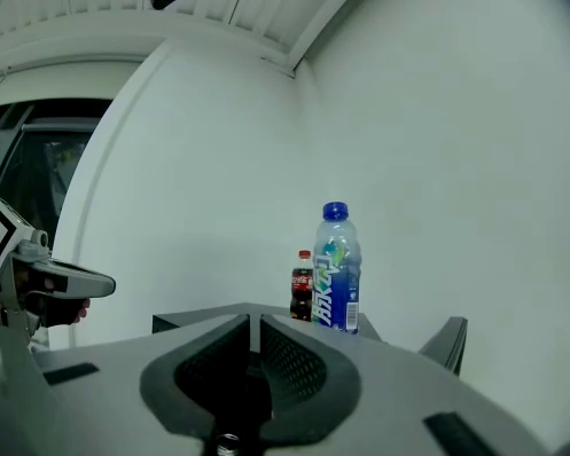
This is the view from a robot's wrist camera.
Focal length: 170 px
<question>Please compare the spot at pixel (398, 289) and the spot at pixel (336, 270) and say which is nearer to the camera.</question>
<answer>the spot at pixel (336, 270)</answer>
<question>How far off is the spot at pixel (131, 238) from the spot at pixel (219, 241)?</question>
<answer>approx. 31.8 centimetres</answer>
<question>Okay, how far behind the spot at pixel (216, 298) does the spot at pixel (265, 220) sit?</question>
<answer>approx. 17.6 centimetres</answer>
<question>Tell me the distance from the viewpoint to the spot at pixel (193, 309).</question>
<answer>approx. 50.6 centimetres</answer>
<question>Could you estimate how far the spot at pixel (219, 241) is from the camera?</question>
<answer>approx. 61.3 centimetres</answer>
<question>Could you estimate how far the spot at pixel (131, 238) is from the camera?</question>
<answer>approx. 44.4 centimetres</answer>
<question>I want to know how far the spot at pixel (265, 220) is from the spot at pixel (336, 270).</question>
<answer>approx. 54.1 centimetres</answer>
